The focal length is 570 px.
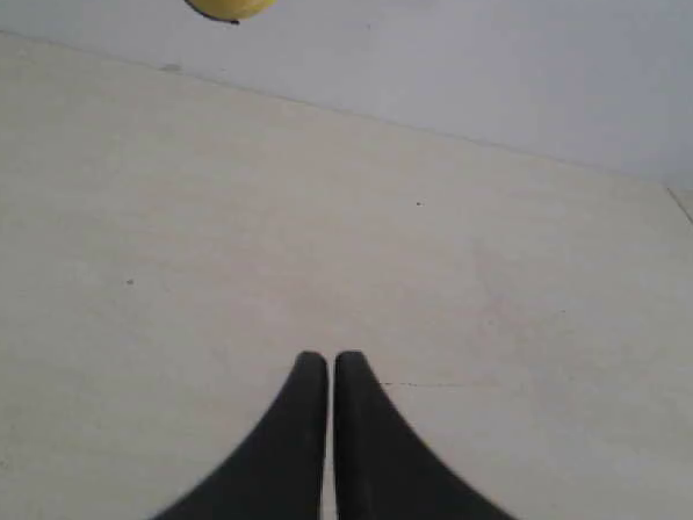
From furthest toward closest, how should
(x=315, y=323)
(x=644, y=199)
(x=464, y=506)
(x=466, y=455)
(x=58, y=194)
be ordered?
(x=644, y=199) → (x=58, y=194) → (x=315, y=323) → (x=466, y=455) → (x=464, y=506)

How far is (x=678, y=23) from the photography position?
555mm

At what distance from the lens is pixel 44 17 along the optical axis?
0.612 meters

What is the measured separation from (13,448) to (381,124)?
47.7 centimetres

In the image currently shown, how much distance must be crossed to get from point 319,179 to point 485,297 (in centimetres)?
18.3

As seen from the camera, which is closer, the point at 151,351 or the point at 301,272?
the point at 151,351

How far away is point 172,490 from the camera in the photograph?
0.845 ft

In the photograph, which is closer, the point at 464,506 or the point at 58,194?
the point at 464,506

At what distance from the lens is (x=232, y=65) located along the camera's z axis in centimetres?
62.3

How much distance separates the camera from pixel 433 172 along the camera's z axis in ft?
1.840

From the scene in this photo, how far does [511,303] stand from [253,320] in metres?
0.186

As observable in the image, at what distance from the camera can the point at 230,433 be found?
284mm

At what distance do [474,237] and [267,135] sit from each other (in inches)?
8.83

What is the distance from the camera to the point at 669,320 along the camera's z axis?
43.5 centimetres

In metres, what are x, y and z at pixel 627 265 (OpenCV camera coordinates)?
(0.237, 0.004, 0.489)

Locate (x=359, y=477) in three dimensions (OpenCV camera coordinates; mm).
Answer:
(2, 27, 73)

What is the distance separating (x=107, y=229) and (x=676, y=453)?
378 mm

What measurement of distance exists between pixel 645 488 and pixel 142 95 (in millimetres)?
529

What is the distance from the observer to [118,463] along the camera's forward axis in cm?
26.2

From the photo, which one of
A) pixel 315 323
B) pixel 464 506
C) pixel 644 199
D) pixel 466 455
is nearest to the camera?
pixel 464 506

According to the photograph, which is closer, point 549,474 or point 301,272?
point 549,474

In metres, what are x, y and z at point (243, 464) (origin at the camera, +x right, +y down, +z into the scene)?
(-0.013, 0.027, 0.076)

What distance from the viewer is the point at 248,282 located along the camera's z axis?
37.5 centimetres
